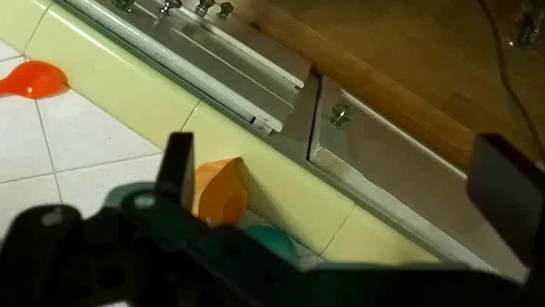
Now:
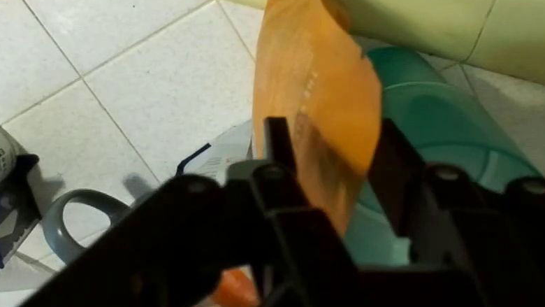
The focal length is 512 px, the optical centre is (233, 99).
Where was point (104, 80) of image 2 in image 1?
[69, 180]
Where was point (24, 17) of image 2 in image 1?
[33, 119]
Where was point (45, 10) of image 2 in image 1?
[49, 120]
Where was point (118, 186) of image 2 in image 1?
hidden
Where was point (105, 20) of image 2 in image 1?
[86, 140]
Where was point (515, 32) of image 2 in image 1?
[354, 246]
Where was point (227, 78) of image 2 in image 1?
hidden
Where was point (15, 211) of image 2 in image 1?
out of view
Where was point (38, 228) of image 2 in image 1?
out of view
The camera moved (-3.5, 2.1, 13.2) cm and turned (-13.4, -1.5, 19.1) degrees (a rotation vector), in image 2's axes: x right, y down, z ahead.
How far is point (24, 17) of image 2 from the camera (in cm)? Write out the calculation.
Match in image 1: (33, 119)
Lens distortion: small
Without the rotation = (33, 119) rotated by (13.4, 1.5, -19.1) degrees = (45, 63)
Shift in y = 63 - 17 = 46 px
Pixels from centre = 63 - 99 = -36 px
Depth = (focal length × move down - pixels from centre × move ahead) / shift = (512 × 2.1 - (-36) × 13.2) / 46 = (1075.2 - (-475.2)) / 46 = 1550.4 / 46 = 33.7 cm
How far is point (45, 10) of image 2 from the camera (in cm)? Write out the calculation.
Match in image 1: (49, 120)
Lens distortion: small
Without the rotation = (49, 120) rotated by (13.4, 1.5, -19.1) degrees = (60, 59)
Shift in y = 59 - 10 = 49 px
Pixels from centre = 59 - 99 = -40 px
Depth = (focal length × move down - pixels from centre × move ahead) / shift = (512 × 2.1 - (-40) × 13.2) / 49 = (1075.2 - (-528)) / 49 = 1603.2 / 49 = 32.7 cm
